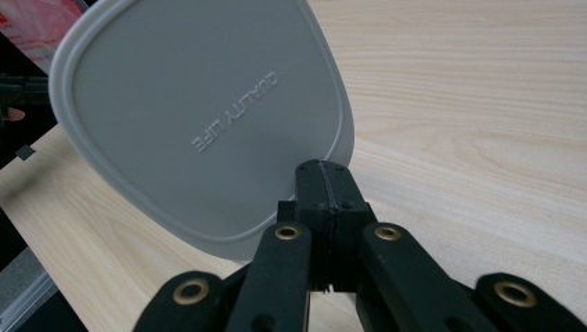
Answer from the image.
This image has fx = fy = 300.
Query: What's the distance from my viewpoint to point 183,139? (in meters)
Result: 0.087m
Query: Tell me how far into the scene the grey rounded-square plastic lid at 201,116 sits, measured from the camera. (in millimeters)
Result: 87mm
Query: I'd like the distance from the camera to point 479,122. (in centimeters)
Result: 23.2cm
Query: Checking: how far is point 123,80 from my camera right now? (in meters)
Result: 0.075m
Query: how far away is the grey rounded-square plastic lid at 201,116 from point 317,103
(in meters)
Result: 0.043m
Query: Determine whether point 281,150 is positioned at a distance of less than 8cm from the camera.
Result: nope
